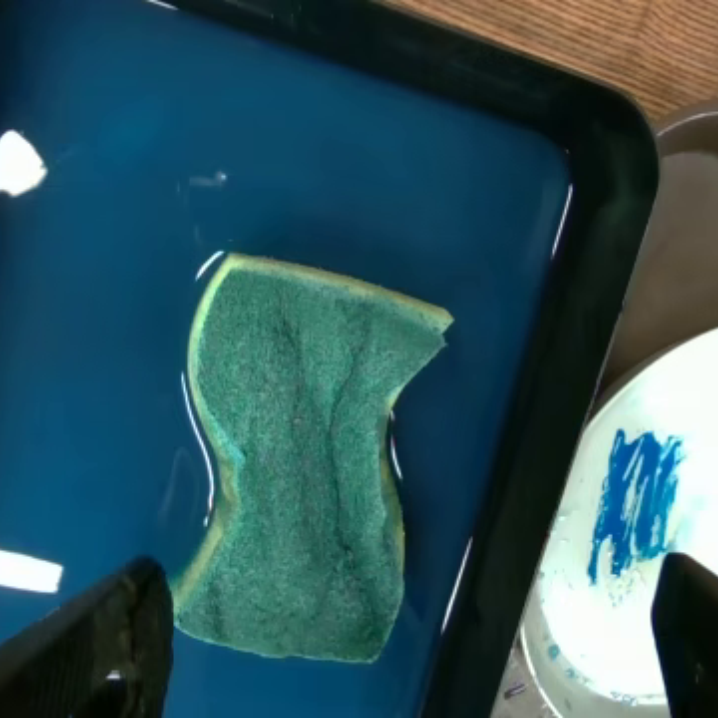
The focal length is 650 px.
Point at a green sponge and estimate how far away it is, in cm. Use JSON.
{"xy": [314, 342], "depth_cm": 17.6}
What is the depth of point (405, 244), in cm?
20.4
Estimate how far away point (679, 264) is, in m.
0.23
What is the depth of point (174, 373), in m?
0.20
